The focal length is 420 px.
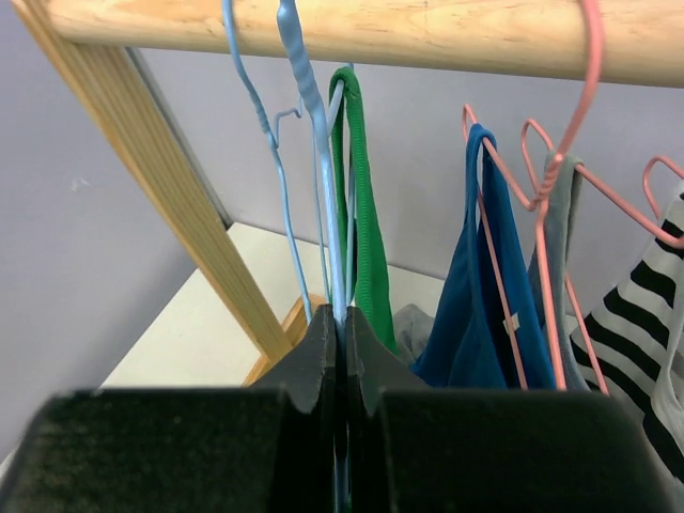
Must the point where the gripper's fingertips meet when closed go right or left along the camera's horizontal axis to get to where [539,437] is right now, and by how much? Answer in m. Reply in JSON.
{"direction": "right", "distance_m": 0.016}

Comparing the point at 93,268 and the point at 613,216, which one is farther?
the point at 93,268

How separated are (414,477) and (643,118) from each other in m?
0.50

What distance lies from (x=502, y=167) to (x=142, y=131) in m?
0.28

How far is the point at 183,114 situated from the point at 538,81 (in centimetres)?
58.2

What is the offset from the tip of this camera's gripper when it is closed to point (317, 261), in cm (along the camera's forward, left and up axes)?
(69.4, 5.5, 1.9)

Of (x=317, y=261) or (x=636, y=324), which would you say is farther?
(x=317, y=261)

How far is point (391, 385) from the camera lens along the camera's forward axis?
80 millimetres

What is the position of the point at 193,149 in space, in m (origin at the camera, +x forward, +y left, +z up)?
(0.803, 0.294, 0.216)

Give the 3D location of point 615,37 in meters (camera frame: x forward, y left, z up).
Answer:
(0.139, -0.091, 0.075)

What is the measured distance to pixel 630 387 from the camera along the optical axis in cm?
37.9

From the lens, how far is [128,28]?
237 mm

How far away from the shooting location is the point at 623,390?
0.39m

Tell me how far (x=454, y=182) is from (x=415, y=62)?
1.367 feet

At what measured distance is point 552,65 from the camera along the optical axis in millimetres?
154

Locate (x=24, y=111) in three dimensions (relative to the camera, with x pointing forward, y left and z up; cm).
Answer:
(56.1, 43.7, 20.3)

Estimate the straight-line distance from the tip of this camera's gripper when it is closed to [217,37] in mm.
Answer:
164

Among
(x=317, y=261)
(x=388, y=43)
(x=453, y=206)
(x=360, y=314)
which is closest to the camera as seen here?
(x=360, y=314)

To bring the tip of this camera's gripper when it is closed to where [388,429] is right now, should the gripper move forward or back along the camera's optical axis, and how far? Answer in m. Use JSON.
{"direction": "back", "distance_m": 0.116}

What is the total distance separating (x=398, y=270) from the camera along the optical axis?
2.611ft

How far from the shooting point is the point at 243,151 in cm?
73.9

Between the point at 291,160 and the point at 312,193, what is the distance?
7.4cm

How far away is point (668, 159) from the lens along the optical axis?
406mm

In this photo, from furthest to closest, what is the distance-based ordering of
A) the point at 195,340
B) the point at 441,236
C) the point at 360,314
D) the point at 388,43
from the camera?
the point at 195,340
the point at 441,236
the point at 388,43
the point at 360,314

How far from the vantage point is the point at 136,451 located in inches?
1.22

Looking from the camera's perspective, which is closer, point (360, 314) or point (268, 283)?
point (360, 314)

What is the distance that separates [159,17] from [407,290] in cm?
61.0
